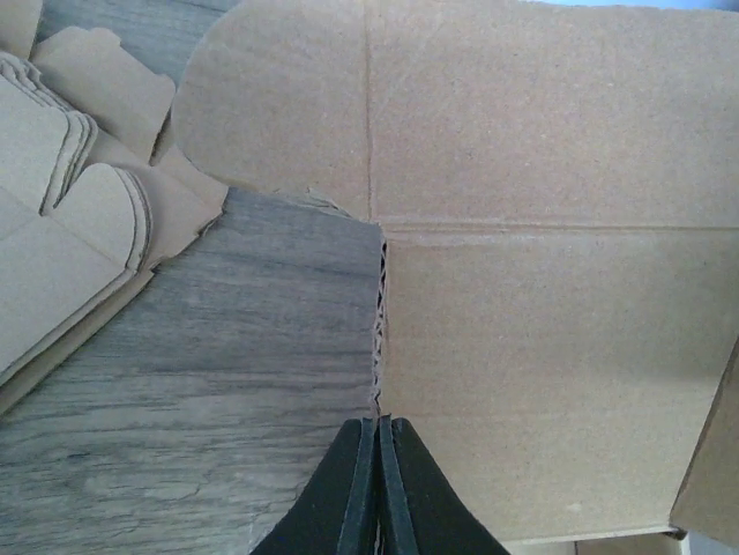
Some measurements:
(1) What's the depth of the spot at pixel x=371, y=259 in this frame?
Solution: About 283 millimetres from the camera.
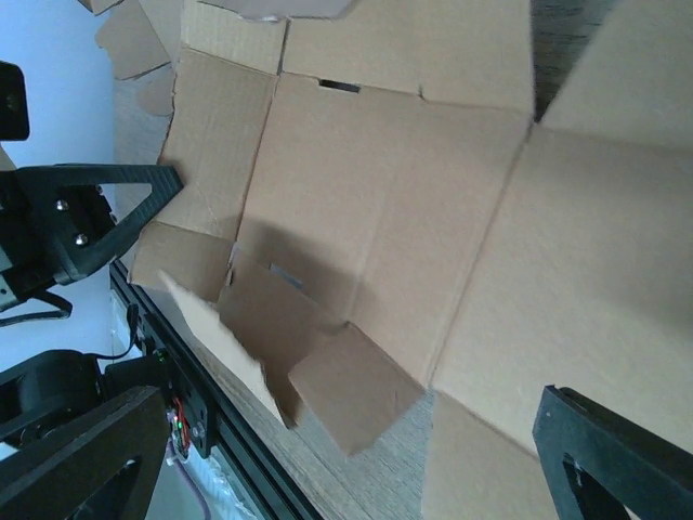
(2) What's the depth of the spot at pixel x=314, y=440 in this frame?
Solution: About 275 millimetres from the camera.
